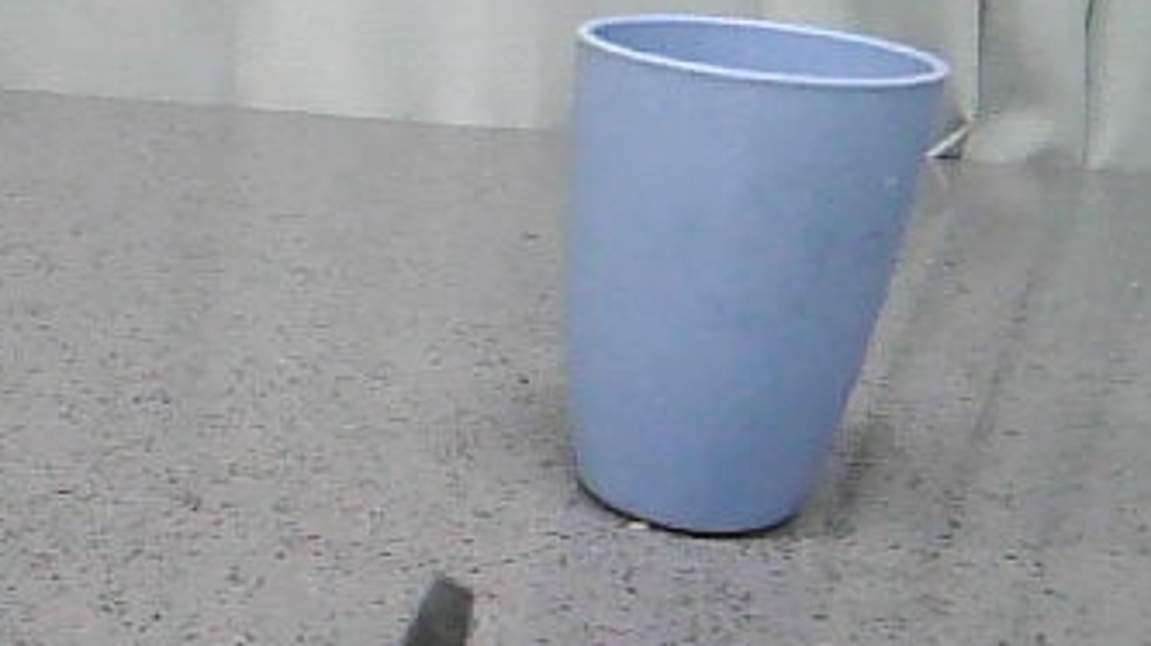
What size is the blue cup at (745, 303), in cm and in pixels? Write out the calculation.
Actual span ≈ 12.1 cm
Opposite edges: (730, 529), (764, 26)
Span in the image = √((764 − 730)² + (529 − 26)²) = 504 px
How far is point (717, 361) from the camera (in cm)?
36.2
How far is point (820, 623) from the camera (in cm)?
34.9
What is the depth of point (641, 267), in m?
0.36
